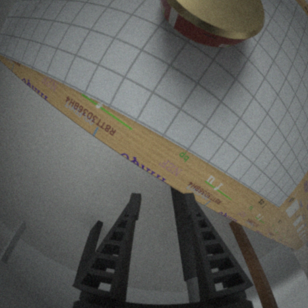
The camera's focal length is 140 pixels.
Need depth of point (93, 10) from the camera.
About 7.2 centimeters.
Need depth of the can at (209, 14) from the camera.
About 5.2 centimeters.
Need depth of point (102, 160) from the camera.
About 93.9 centimeters.
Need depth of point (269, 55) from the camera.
About 8.3 centimeters.
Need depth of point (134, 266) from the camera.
About 181.7 centimeters.
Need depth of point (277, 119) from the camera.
About 11.3 centimeters.
